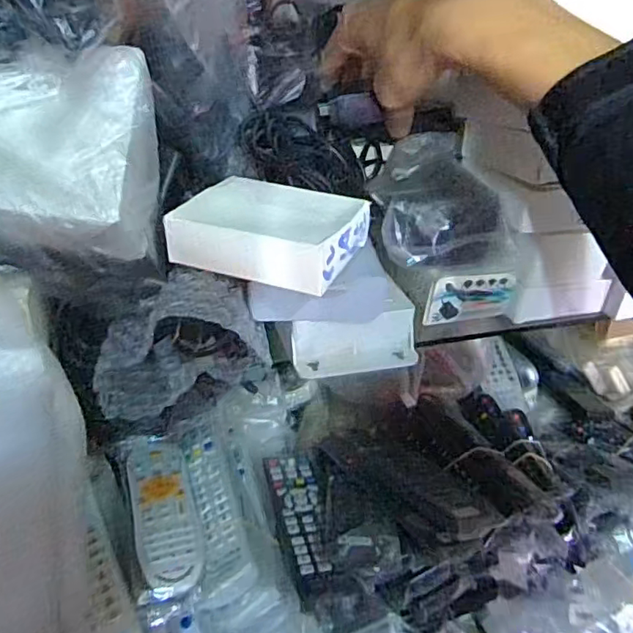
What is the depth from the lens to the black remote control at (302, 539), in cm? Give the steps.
Edges: (278, 454), (310, 608)
Physical size across the line of sight ~ 13.8 cm
Apparent size = sqrt((310 - 278)**2 + (608 - 454)**2) = 157 px
Focal length ~ 560 px
Distance from the camera = focal length * physical size / apparent size = 560 * 13.8 / 157 = 49.2 cm
